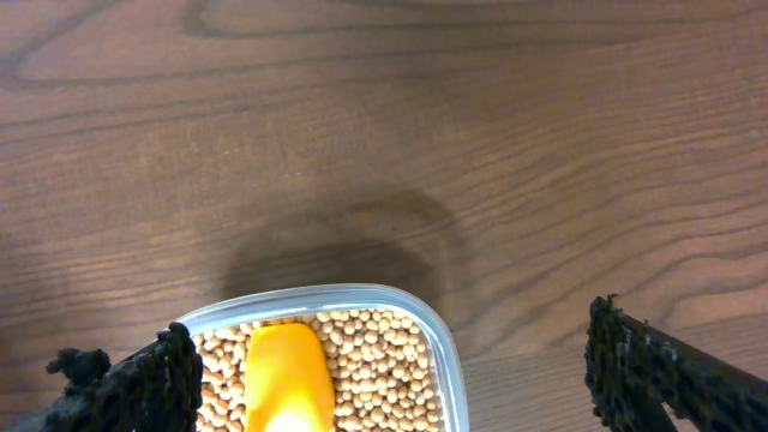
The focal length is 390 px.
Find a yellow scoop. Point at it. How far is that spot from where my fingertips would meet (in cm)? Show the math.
Where the fingertips would meet: at (379, 356), depth: about 9.5 cm
Yellow scoop: at (289, 384), depth: about 17.9 cm
Forward = object depth - fingertip depth = 17.9 - 9.5 = 8.4 cm
Right of the fingertips: about -4.2 cm
Down from the fingertips: about 4.4 cm
Total distance = sqrt(forward^2 + right^2 + down^2) = sqrt(8.4^2 + (-4.2)^2 + 4.4^2) = 10.4 cm
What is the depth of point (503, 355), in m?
0.255
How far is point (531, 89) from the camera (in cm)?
25.7
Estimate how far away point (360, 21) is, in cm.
25.9
